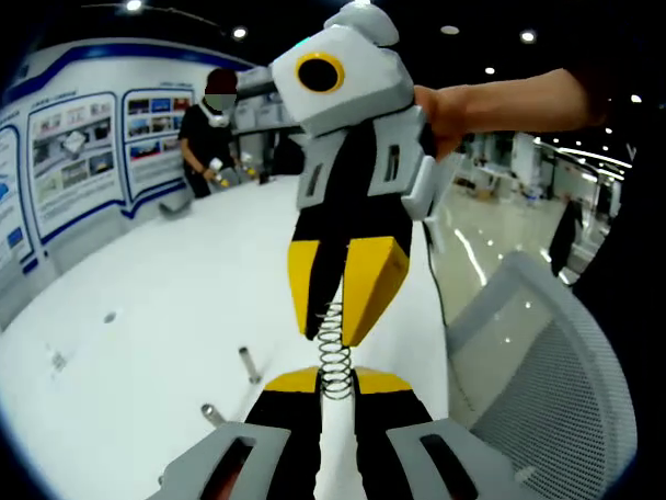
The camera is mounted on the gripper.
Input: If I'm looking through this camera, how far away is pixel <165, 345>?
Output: 0.268 metres.
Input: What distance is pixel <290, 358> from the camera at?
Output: 0.276 metres.
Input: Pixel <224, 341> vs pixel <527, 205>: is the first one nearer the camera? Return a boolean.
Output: True
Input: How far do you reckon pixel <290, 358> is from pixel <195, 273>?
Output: 0.328 metres.
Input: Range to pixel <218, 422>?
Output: 0.153 metres.
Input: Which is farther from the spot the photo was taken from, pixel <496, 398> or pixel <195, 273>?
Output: Pixel <195, 273>.
